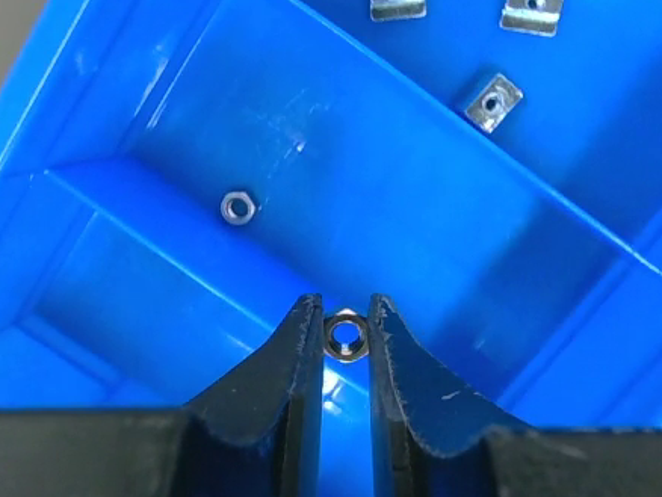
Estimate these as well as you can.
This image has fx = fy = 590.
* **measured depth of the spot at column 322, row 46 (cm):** 21.7
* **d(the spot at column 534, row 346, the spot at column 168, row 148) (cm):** 16.4
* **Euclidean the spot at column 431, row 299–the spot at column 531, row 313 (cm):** 4.0
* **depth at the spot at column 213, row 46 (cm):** 22.1
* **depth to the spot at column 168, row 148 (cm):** 23.1
